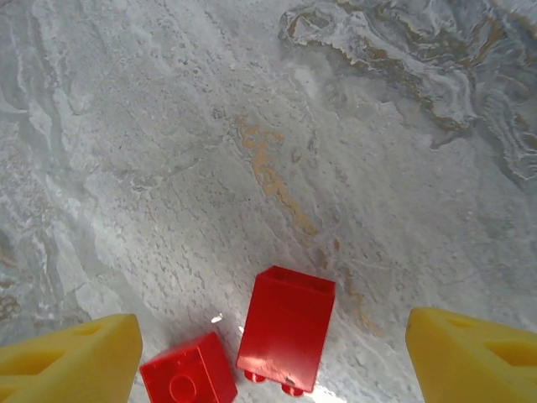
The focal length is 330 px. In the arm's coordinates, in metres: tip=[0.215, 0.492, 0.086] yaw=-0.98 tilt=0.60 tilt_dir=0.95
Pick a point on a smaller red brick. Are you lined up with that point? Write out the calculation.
Smaller red brick: pixel (186, 374)
Where the gripper would land if lowered vertically: (293, 303)
Offset right in the image ≈ -0.050 m
Offset up in the image ≈ -0.034 m
Image right, in the arm's axes = (cos(yaw), sin(yaw)) = (cos(-0.98), sin(-0.98)) = (0.557, -0.830)
Image up, in the arm's axes = (-sin(yaw), cos(yaw)) = (0.830, 0.557)
Move = offset right * image right + offset up * image up = -0.050 * (0.557, -0.830) + (-0.034) * (0.830, 0.557) = (-0.056, 0.023) m
Goal = tip + move = (0.215, 0.492) + (-0.056, 0.023) = (0.159, 0.515) m
Distance to move = sqrt((-0.056)^2 + 0.023^2) = 0.061 m
Lined up (within 0.02 m)? 0.061 >= 0.02, so no
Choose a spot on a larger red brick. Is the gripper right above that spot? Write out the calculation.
Larger red brick: pixel (285, 330)
Where the gripper would land if lowered vertically: (293, 303)
Offset right in the image ≈ -0.003 m
Offset up in the image ≈ -0.010 m
Image right, in the arm's axes = (cos(yaw), sin(yaw)) = (cos(-0.98), sin(-0.98)) = (0.557, -0.830)
Image up, in the arm's axes = (-sin(yaw), cos(yaw)) = (0.830, 0.557)
Move = offset right * image right + offset up * image up = -0.003 * (0.557, -0.830) + (-0.010) * (0.830, 0.557) = (-0.010, -0.003) m
Goal = tip + move = (0.215, 0.492) + (-0.010, -0.003) = (0.205, 0.489) m
Distance to move = sqrt((-0.010)^2 + (-0.003)^2) = 0.010 m
Lined up (within 0.02 m)? 0.010 < 0.02, so yes
